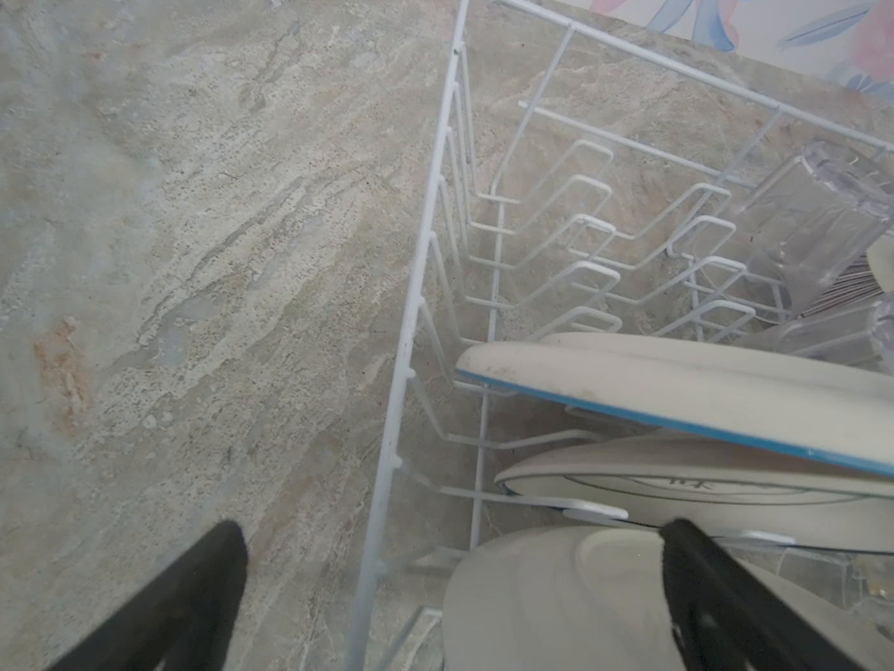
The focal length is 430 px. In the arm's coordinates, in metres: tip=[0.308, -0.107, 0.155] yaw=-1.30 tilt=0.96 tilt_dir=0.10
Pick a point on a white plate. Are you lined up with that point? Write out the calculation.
White plate: pixel (591, 380)
Going straight down, the gripper lands at: (382, 540)
Gap right in the image ≈ 0.045 m
Gap up in the image ≈ 0.039 m
Image right, in the arm's axes = (cos(yaw), sin(yaw)) = (cos(-1.30), sin(-1.30)) = (0.267, -0.964)
Image up, in the arm's axes = (-sin(yaw), cos(yaw)) = (0.964, 0.267)
Move = gap right × image right + gap up × image up = 0.045 × (0.267, -0.964) + 0.039 × (0.964, 0.267) = (0.050, -0.033) m
Target = tip + move = (0.308, -0.107) + (0.050, -0.033) = (0.358, -0.140) m
Distance to move = √(0.050² + (-0.033)²) = 0.060 m
Lined up (within 0.02 m)? 0.060 ≥ 0.02, so no
